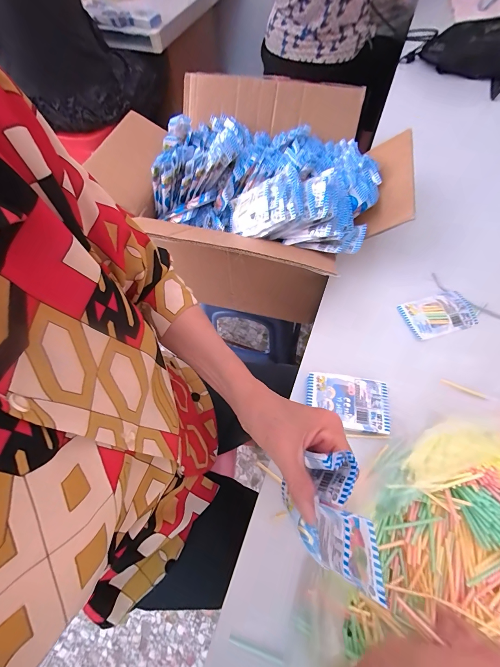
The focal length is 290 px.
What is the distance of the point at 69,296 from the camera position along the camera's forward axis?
21.5 cm

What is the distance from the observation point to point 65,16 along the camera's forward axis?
2.855ft

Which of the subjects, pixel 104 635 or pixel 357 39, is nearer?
pixel 104 635

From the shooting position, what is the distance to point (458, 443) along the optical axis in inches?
13.70

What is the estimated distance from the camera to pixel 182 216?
0.58 meters

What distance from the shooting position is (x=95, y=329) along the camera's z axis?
0.766 feet

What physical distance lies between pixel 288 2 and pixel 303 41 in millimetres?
117

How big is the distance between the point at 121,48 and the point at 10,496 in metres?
1.44

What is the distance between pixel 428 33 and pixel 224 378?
1157mm

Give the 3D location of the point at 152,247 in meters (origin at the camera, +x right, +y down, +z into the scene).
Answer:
(-0.117, -0.103, 0.349)

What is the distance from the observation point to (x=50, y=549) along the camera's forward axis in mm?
191

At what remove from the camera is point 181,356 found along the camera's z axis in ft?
1.14

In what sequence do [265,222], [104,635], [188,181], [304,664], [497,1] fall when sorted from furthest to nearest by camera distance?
[497,1] > [104,635] > [188,181] > [265,222] > [304,664]

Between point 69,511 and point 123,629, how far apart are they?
1003 mm

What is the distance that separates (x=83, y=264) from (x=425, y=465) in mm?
391

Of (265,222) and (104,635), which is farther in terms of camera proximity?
(104,635)

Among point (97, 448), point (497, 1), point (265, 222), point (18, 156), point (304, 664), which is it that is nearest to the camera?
point (18, 156)

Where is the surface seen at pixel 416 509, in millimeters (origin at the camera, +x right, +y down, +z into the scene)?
(184, 195, 329)

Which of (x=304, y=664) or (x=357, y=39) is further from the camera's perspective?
(x=357, y=39)

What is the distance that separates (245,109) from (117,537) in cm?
79.0

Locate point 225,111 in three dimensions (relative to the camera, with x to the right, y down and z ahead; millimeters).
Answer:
(-55, -504, 667)

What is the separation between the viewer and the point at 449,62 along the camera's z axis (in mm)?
849

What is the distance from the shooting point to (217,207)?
0.58 metres
